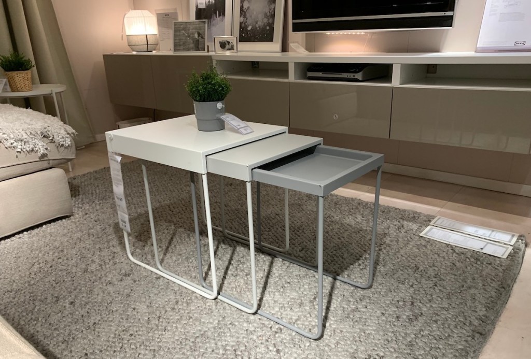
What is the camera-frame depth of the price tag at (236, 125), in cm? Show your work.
Opposite edges: (222, 114), (250, 133)
Physical size across the line of sight ≈ 12.5 cm
Size in the image = √((250 - 222)² + (133 - 114)²) = 34 px
Focal length ≈ 410 px
Distance = focal length × physical size / size in the image = 410 × 12.5 / 34 = 150.7 cm
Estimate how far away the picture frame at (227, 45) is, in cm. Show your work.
Opposite edges: (214, 44), (237, 44)
Physical size across the line of sight ≈ 16.8 cm
Size in the image = 237 - 214 = 23 px
Distance = focal length × physical size / size in the image = 410 × 16.8 / 23 = 299.5 cm
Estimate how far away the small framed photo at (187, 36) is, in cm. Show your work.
Opposite edges: (172, 36), (206, 36)
Physical size across the line of sight ≈ 26.6 cm
Size in the image = 206 - 172 = 34 px
Distance = focal length × physical size / size in the image = 410 × 26.6 / 34 = 320.8 cm
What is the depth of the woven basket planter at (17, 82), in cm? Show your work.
Opposite edges: (6, 78), (32, 78)
Physical size across the line of sight ≈ 17.3 cm
Size in the image = 32 - 6 = 26 px
Distance = focal length × physical size / size in the image = 410 × 17.3 / 26 = 272.8 cm
